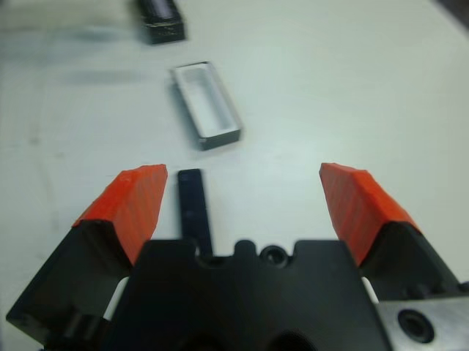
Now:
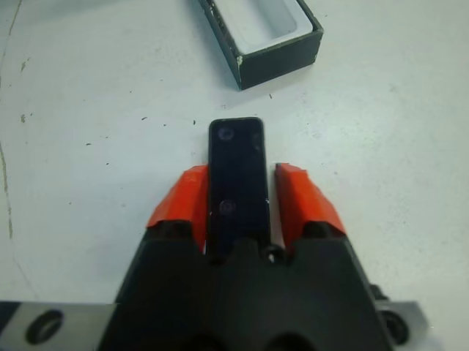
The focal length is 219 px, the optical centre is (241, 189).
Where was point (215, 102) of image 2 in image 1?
[188, 157]
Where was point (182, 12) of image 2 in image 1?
[168, 100]
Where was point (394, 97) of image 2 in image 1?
[279, 160]
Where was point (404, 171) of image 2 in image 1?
[280, 197]
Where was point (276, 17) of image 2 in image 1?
[222, 115]
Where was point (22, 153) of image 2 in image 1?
[59, 180]
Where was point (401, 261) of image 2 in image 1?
[276, 239]
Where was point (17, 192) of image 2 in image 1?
[57, 205]
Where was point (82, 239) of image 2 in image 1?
hidden
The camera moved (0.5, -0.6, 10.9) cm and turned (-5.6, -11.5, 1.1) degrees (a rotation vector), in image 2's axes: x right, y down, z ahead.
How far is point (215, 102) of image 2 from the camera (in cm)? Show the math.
Same point in image 1: (188, 157)
Lens distortion: small
With the camera's turn undone = (188, 157) rotated by (5.6, 11.5, -1.1) degrees = (232, 137)
Parallax in y = 137 - 102 = 35 px
Pixels from centre = 137 - 189 = -52 px
Depth = (focal length * move down - pixels from centre * move ahead) / parallax = (219 * (-0.6) - (-52) * 10.9) / 35 = (-131.4 - (-566.8)) / 35 = 435.4 / 35 = 12.4 cm
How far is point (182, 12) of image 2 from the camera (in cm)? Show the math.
Same point in image 1: (168, 100)
Lens distortion: small
With the camera's turn undone = (168, 100) rotated by (5.6, 11.5, -1.1) degrees = (210, 80)
Parallax in y = 80 - 12 = 68 px
Pixels from centre = 80 - 189 = -109 px
Depth = (focal length * move down - pixels from centre * move ahead) / parallax = (219 * (-0.6) - (-109) * 10.9) / 68 = (-131.4 - (-1188.1)) / 68 = 1056.7 / 68 = 15.5 cm
